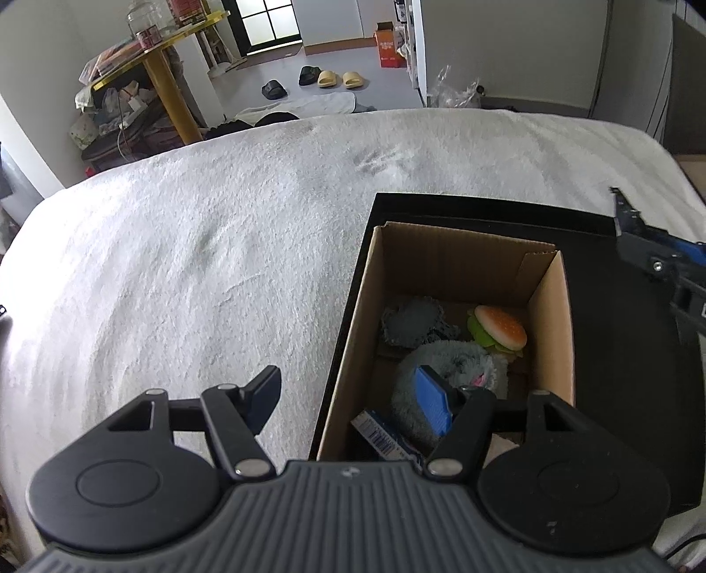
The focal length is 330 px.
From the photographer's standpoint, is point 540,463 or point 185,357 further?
point 185,357

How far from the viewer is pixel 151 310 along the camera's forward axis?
0.389 meters

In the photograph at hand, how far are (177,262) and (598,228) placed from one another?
0.568 m

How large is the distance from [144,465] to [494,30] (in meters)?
1.591

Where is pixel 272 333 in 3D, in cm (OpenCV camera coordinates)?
(-7.9, 4.1, 33.0)

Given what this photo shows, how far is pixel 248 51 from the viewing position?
2.375 m

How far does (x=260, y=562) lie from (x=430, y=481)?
3.6 cm

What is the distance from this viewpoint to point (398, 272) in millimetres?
287

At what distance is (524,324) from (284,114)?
1129 millimetres

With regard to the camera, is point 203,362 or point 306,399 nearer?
point 306,399

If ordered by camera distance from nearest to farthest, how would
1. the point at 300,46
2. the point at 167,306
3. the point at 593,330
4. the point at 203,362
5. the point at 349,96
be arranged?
the point at 593,330
the point at 203,362
the point at 167,306
the point at 349,96
the point at 300,46

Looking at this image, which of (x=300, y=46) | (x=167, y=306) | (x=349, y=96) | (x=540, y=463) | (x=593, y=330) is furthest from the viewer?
(x=300, y=46)

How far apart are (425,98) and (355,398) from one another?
1522 mm

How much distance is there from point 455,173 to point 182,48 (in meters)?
1.511

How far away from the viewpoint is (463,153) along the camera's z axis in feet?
1.471

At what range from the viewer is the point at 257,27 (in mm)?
2170

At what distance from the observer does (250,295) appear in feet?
1.203

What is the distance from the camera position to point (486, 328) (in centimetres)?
24.0

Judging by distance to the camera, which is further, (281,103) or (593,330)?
(281,103)

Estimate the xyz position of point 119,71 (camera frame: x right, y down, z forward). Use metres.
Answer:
(-0.608, -0.590, 0.551)

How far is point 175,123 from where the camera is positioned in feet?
2.981

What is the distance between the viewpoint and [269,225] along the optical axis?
430 mm

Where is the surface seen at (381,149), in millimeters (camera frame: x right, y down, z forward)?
(51, -231, 484)
